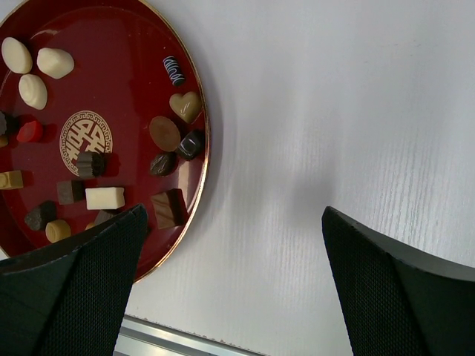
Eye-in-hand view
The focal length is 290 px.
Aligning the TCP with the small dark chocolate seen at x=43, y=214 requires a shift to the left.
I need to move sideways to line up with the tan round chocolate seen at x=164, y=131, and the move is 2.5 inches to the left.
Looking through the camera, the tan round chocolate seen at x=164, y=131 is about 10.1 inches away.
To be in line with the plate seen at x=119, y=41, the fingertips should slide 4.5 inches to the left.
